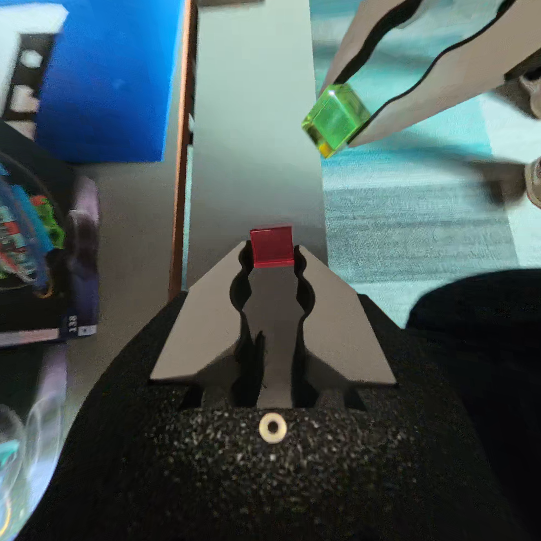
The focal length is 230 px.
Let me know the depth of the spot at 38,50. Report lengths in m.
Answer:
about 0.322 m
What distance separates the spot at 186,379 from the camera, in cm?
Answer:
about 6.3 cm
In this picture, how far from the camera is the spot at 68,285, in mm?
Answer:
about 227 mm
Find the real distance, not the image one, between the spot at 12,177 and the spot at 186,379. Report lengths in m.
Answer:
about 0.258 m
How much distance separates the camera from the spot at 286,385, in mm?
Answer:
about 234 mm
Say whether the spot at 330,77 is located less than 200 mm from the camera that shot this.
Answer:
yes
